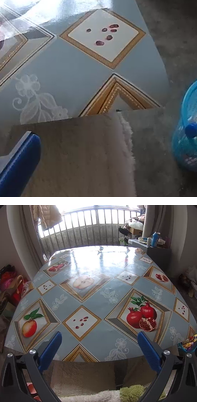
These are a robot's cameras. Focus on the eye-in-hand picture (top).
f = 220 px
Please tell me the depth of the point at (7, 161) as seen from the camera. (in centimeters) Its depth is about 8.9cm.
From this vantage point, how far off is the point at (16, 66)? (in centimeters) Roughly 20.1cm from the viewpoint.
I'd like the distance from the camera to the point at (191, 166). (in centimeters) About 56.5cm.
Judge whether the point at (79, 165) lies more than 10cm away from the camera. Yes
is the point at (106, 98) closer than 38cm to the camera Yes
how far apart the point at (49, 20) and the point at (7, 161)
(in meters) The distance is about 0.183m.
